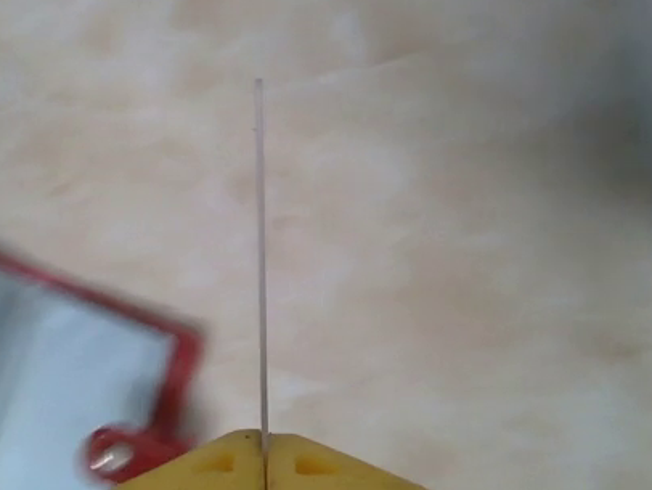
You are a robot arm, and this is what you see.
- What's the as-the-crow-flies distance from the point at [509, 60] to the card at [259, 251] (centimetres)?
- 12.3 centimeters
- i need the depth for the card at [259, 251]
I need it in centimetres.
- 25.5 centimeters
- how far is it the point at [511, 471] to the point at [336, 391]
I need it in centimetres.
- 6.8 centimeters
